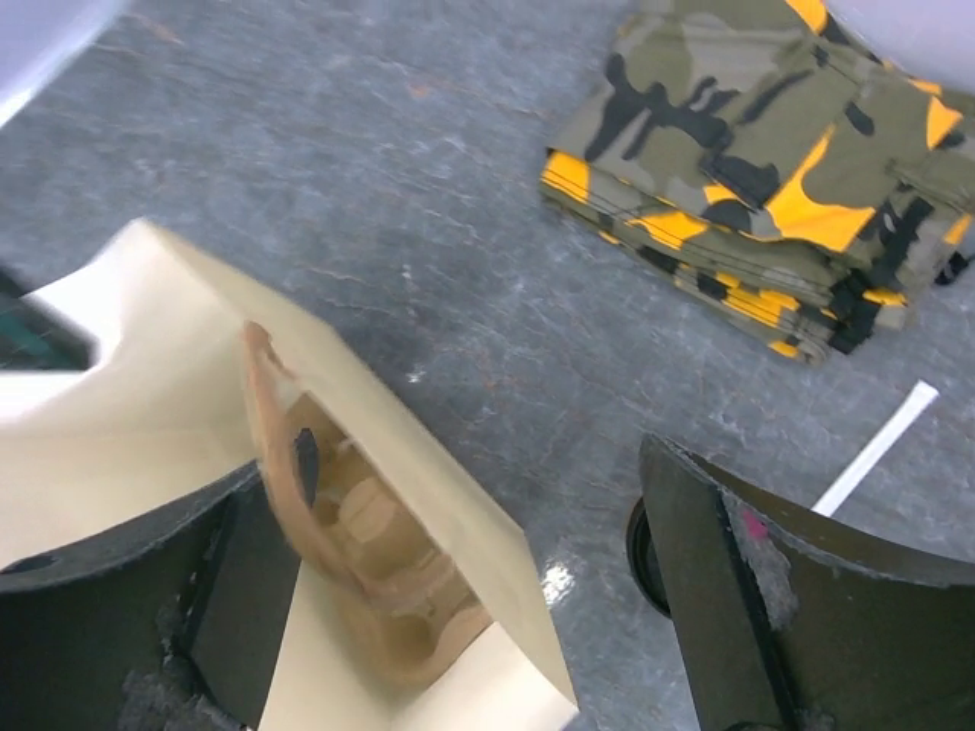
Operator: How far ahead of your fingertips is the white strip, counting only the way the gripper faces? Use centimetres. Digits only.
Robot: 18.7
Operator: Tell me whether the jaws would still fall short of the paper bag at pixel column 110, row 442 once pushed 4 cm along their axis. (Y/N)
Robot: Y
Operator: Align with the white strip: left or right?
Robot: right
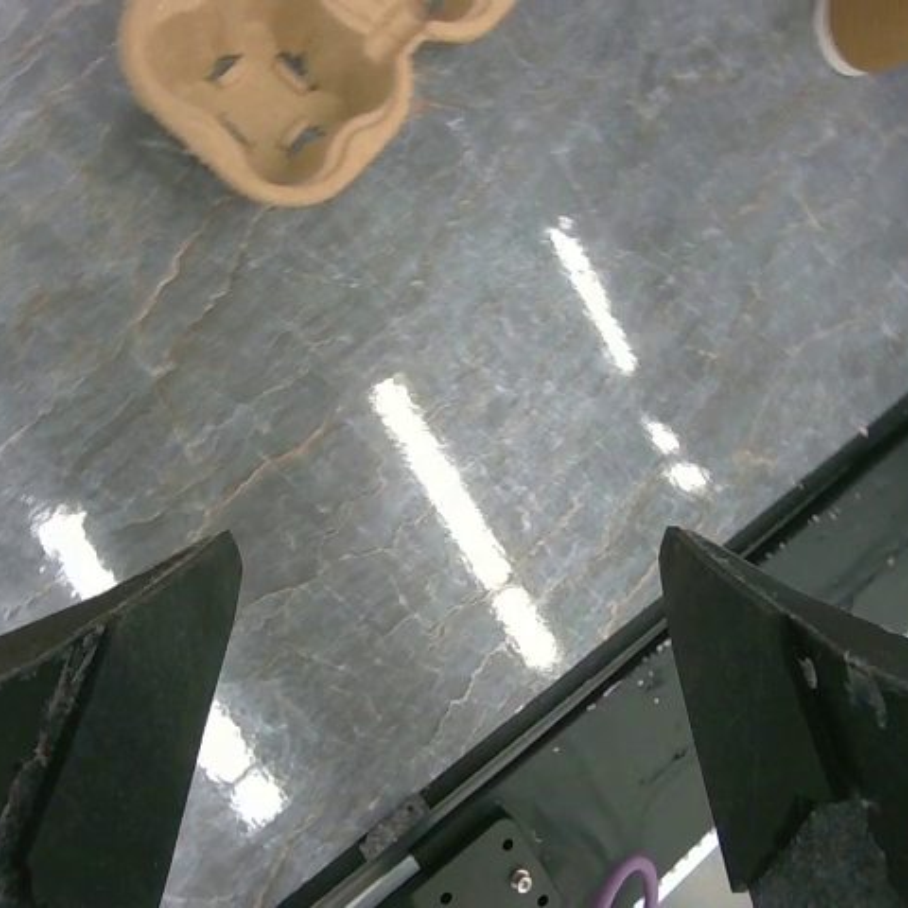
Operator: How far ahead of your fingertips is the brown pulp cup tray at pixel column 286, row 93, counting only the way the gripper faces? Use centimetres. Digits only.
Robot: 26.9
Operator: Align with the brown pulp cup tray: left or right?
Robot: left
